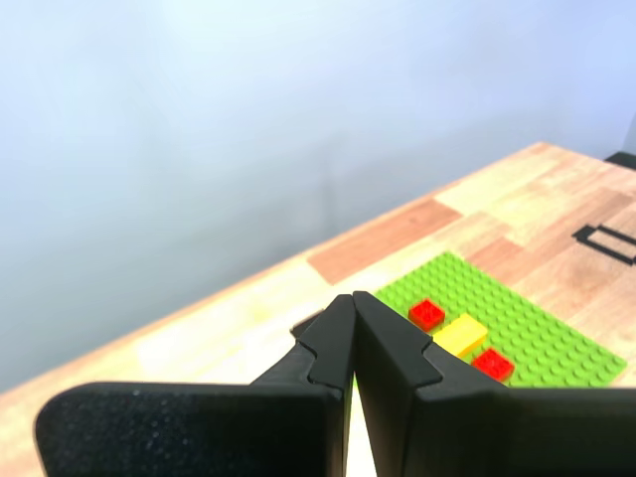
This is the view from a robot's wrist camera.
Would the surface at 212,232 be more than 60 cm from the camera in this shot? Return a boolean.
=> True
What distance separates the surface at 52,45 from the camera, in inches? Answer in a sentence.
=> The surface at 52,45 has a depth from the camera of 29.3 in.
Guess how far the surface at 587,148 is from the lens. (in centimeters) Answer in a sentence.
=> Seen from the camera, the surface at 587,148 lies at a depth of 207.3 cm.
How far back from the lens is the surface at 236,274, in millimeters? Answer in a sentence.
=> Along the camera's viewing axis, the surface at 236,274 is 1238 mm out.
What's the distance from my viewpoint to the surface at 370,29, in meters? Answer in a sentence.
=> The surface at 370,29 appears at a camera distance of 1.097 m.
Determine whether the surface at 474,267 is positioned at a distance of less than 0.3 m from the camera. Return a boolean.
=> False
